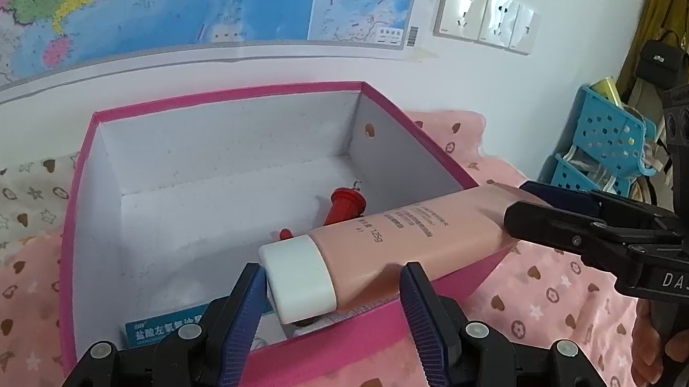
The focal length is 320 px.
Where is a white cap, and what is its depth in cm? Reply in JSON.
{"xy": [300, 282], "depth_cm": 11.5}
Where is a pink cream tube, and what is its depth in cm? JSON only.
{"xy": [340, 266], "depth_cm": 12.1}
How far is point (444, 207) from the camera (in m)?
0.150
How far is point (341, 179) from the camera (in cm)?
35.9
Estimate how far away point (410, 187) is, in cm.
29.8
